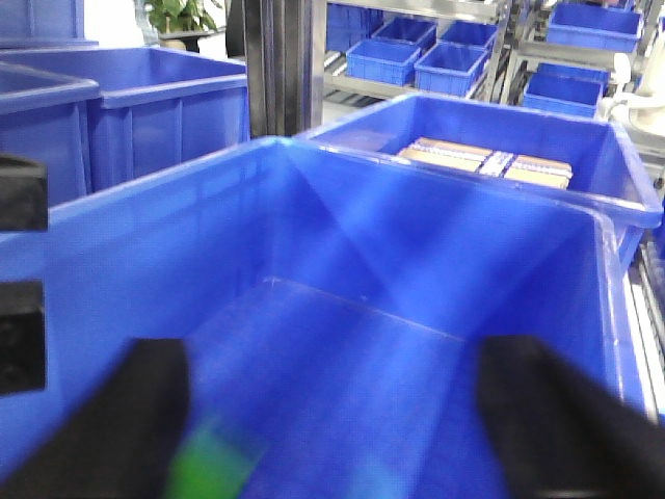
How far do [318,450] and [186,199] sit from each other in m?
0.215

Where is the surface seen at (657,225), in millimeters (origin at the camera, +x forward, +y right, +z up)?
(443, 278, 8)

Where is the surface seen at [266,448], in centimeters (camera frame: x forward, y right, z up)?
(37.4, -4.7, -15.5)

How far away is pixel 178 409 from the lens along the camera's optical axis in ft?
0.326

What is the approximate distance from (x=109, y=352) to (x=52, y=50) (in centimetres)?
69.1

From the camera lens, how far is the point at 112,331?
375mm

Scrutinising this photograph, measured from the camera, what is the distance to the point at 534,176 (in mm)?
784

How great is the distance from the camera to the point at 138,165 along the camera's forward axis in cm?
69.7

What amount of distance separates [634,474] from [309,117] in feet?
2.566

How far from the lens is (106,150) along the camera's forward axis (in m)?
0.641

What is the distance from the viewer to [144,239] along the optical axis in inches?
14.82

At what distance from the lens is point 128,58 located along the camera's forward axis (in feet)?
3.308

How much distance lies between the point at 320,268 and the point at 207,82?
383mm

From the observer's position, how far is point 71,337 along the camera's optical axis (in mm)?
340

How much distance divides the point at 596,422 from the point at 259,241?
1.538 feet

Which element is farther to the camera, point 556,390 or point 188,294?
point 188,294

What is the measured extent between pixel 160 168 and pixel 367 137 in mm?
299

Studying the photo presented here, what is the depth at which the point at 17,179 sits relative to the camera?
0.171 m

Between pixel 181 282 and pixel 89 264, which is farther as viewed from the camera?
pixel 181 282

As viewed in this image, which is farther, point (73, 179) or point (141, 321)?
point (73, 179)

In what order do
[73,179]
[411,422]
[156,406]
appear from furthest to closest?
1. [73,179]
2. [411,422]
3. [156,406]

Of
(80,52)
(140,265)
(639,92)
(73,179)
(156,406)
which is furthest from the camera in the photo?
(639,92)

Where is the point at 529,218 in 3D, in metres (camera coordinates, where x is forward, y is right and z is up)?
(0.451, 0.173, 0.014)
